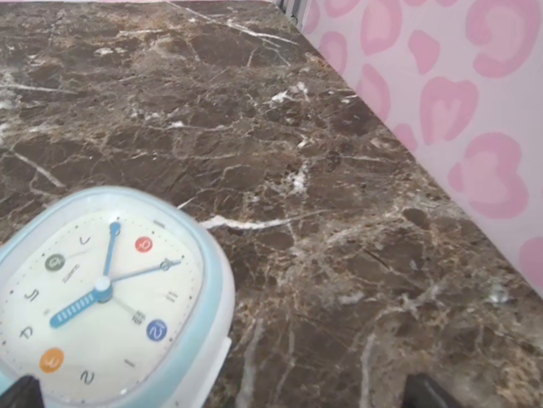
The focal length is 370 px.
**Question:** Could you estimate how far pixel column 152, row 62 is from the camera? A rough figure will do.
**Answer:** 31 centimeters

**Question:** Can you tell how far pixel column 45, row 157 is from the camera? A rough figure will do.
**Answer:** 22 centimeters

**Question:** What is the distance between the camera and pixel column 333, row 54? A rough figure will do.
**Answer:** 45 centimeters

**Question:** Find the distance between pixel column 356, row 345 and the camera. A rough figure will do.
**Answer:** 19 centimeters

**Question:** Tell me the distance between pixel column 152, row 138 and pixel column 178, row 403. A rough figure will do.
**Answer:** 16 centimeters

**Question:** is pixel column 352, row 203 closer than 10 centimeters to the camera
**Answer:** No

